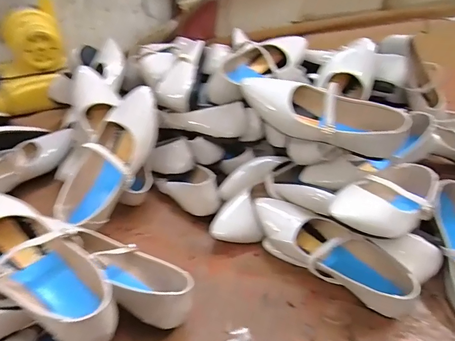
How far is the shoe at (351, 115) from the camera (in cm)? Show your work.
Opposite edges: (240, 89), (408, 135)
Physical size across the view ≈ 27.6 cm
Size in pixels = √((408 − 240)² + (135 − 89)²) = 174 px
Focal length ≈ 350 px
Distance = focal length × physical size / size in pixels = 350 × 27.6 / 174 = 55.5 cm
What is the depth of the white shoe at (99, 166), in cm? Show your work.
Opposite edges: (152, 90), (62, 221)
Physical size across the view ≈ 26.1 cm
Size in pixels = √((152 − 62)² + (221 − 90)²) = 159 px
Distance = focal length × physical size / size in pixels = 350 × 26.1 / 159 = 57.5 cm
